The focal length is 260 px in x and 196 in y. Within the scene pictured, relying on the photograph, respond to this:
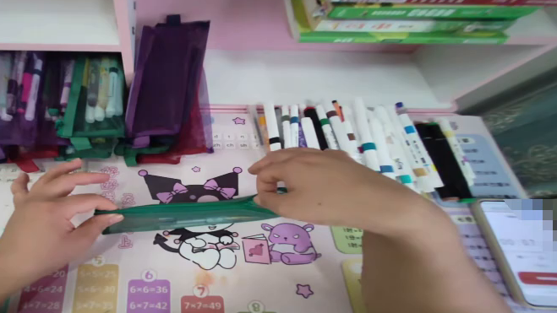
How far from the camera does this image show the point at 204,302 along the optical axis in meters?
0.255

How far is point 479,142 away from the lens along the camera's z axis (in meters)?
0.560

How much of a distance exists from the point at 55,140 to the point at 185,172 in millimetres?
177

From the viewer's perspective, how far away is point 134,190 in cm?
29.3

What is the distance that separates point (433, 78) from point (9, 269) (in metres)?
0.691

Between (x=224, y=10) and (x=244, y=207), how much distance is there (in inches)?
16.50

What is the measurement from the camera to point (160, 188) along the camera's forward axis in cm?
30.9

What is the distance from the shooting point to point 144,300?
227mm

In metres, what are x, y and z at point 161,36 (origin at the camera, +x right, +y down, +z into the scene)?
(-0.159, -0.231, 0.385)

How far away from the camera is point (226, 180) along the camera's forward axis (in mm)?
354

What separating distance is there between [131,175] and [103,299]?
197mm

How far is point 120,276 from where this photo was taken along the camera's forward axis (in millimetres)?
229

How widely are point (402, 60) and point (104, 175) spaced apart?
22.65 inches

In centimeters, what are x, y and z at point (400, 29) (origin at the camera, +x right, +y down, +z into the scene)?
(10.6, -16.5, 37.7)

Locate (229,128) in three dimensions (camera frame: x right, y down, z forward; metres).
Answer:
(-0.067, -0.055, 0.406)

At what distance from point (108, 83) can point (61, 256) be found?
286 mm

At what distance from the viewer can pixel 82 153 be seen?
26.9cm

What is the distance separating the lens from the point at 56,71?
0.971ft
